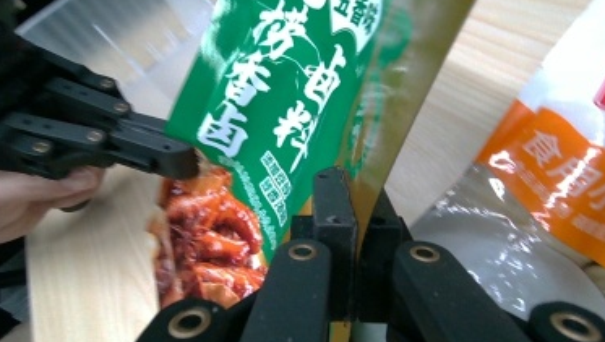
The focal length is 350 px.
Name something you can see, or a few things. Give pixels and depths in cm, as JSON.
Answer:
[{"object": "foil", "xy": [281, 96], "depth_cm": 15.6}]

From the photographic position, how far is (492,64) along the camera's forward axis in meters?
0.222

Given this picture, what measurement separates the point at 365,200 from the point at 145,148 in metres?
0.129

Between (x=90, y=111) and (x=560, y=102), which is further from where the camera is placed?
(x=90, y=111)

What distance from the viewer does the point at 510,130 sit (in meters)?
0.142

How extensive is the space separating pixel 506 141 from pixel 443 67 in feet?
0.374

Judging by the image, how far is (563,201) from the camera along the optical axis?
124mm

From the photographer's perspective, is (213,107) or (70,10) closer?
(213,107)

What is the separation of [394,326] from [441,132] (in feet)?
0.523

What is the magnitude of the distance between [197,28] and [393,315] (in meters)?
0.371

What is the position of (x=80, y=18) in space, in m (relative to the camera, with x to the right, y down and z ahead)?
(-0.214, -0.147, 0.340)

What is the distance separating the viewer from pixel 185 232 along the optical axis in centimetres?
17.9

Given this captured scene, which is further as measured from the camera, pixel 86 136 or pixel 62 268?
pixel 62 268

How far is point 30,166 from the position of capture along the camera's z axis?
169 mm

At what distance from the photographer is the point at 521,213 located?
127mm

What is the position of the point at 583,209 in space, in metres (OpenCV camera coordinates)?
(0.096, 0.013, 0.118)

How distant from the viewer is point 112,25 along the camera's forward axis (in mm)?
357

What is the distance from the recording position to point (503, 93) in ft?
0.678
